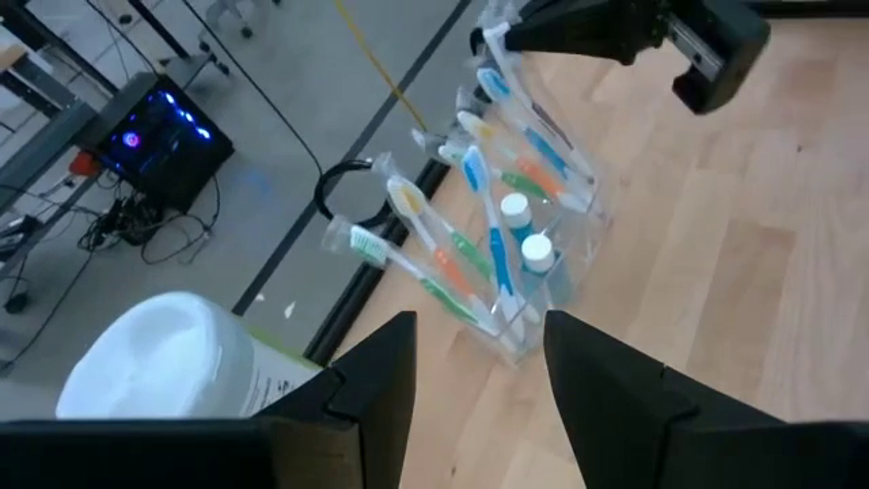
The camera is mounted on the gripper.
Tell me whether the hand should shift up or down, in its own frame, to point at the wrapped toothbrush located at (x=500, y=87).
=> Move up.
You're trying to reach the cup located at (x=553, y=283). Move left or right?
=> From what I can see, right.
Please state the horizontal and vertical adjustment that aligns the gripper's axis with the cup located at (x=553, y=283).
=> The gripper should go 8.5 centimetres right and 9.7 centimetres down.
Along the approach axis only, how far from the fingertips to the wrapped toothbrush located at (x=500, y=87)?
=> 26.7 centimetres in the pointing direction.
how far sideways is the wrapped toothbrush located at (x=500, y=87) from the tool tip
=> It comes to 3.7 centimetres right.
